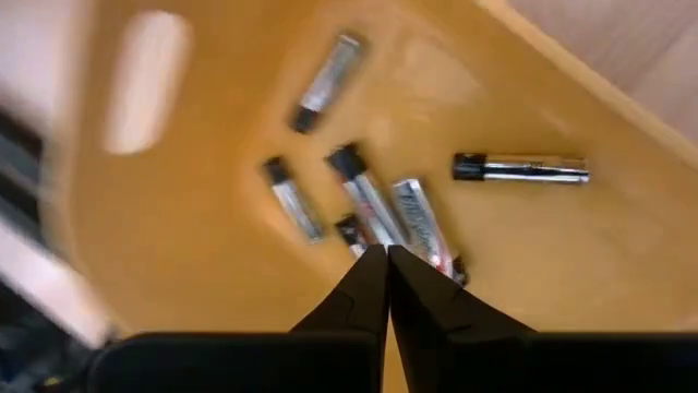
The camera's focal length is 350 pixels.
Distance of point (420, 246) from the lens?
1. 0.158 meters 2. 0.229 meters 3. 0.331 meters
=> 1.
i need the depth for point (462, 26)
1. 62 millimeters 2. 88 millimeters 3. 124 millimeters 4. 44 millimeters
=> 3.
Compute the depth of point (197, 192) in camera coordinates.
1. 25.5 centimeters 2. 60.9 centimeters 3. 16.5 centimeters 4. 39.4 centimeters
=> 3.
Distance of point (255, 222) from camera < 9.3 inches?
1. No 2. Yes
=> 2.
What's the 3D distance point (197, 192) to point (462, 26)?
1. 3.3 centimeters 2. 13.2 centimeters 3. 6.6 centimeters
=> 2.
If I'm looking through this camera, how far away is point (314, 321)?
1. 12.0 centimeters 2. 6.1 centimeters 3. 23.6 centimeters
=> 2.
